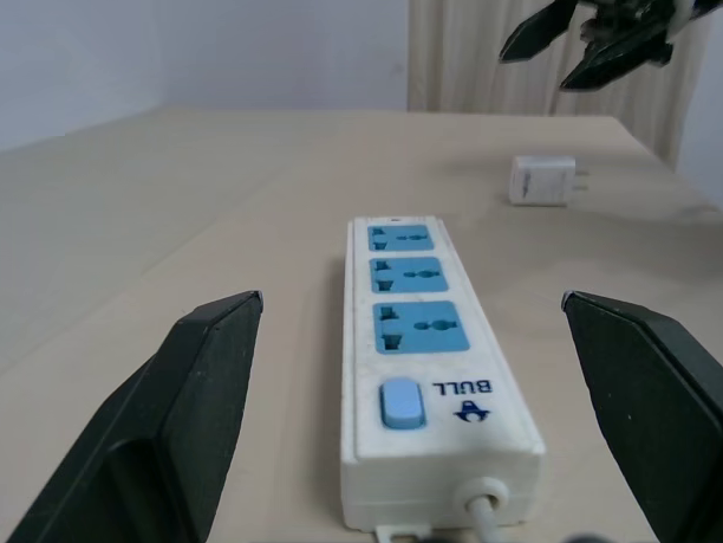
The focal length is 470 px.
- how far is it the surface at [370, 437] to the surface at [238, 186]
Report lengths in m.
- 0.357 m.
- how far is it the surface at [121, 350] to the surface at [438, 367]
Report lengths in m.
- 0.166 m.
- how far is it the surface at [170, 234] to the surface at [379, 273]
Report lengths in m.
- 0.211 m.
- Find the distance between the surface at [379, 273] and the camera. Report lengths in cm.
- 20.8 cm.
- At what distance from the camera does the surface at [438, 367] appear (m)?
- 0.152 m.
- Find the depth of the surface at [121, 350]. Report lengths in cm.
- 23.2 cm.
